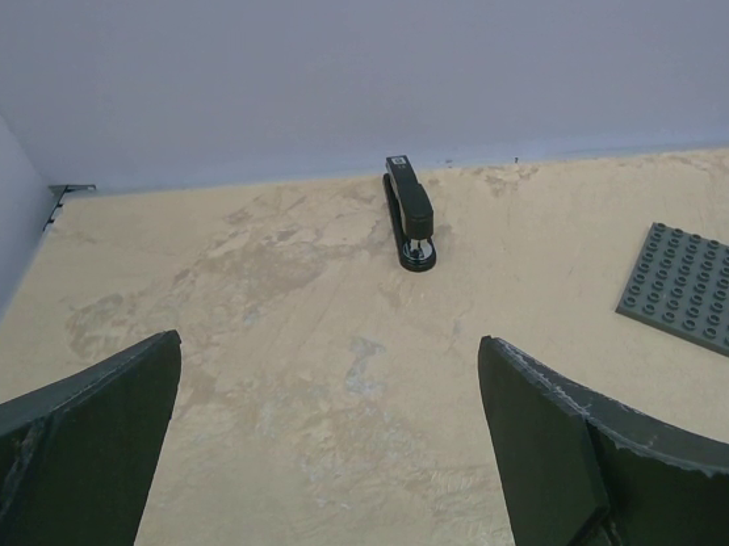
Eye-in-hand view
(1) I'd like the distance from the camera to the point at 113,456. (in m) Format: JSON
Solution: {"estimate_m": 0.106}
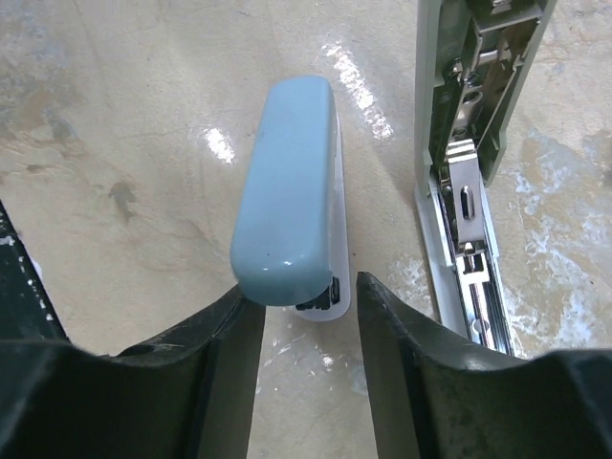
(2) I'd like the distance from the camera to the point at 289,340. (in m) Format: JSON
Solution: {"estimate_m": 0.193}
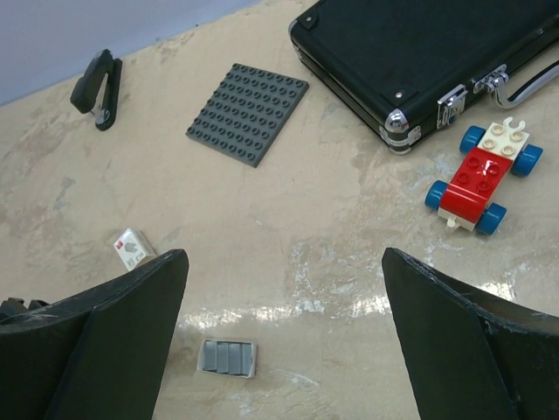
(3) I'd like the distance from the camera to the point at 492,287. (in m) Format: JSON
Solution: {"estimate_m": 0.284}
